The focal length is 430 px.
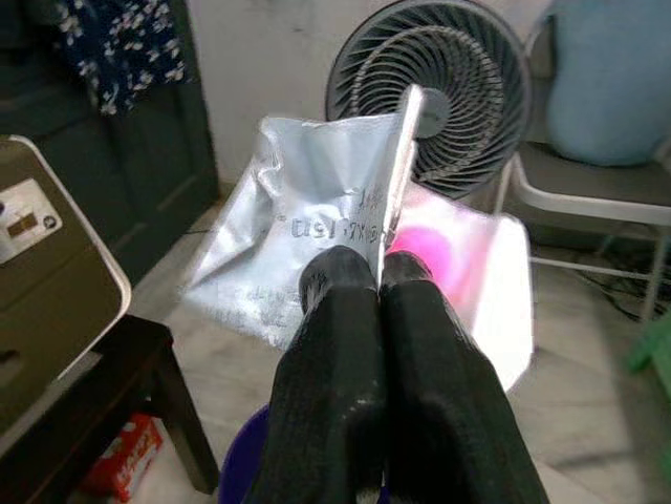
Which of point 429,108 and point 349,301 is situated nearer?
point 349,301

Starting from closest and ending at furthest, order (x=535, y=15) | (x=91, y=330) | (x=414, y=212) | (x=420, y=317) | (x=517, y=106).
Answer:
1. (x=420, y=317)
2. (x=414, y=212)
3. (x=91, y=330)
4. (x=517, y=106)
5. (x=535, y=15)

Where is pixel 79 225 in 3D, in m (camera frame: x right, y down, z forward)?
(-0.260, -0.024, 0.437)

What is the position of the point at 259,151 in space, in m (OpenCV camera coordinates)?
(-0.022, -0.029, 0.127)

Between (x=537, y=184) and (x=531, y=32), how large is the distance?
0.452 m

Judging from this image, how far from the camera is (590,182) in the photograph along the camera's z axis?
969 mm

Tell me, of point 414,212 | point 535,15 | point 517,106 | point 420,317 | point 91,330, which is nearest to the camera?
point 420,317

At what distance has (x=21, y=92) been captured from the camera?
85.5 centimetres

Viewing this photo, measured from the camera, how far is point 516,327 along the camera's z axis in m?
0.115

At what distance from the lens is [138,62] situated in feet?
3.522

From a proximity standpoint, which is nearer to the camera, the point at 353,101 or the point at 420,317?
the point at 420,317

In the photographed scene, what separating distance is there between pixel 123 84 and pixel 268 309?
99.4 centimetres

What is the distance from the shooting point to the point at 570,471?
0.841m

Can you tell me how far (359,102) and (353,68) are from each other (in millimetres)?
42

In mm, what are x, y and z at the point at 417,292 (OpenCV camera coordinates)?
(15, 8, 76)

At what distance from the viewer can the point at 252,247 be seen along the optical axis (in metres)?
0.129

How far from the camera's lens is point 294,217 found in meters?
0.130

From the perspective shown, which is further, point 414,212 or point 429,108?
point 429,108

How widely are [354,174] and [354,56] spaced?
46.2cm

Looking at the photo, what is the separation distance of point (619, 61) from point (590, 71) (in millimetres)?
57

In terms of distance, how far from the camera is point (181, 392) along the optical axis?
2.183ft

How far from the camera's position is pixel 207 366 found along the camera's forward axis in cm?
102.7

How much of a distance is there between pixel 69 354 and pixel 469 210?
432mm
